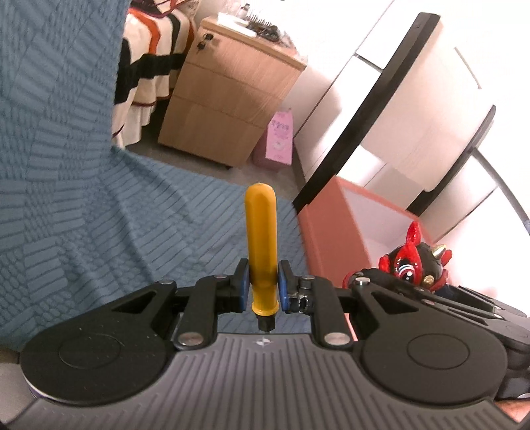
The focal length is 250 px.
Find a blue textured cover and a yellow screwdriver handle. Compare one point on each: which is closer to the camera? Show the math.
Blue textured cover: pixel (96, 221), depth ≈ 28.6 cm
Yellow screwdriver handle: pixel (260, 199), depth ≈ 11.6 cm
Depths: 11.6 < 28.6
Closer: yellow screwdriver handle
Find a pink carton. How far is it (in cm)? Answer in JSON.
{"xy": [273, 151], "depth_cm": 123.1}
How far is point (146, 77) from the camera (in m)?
0.547
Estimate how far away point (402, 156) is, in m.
0.451
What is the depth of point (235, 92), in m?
0.862
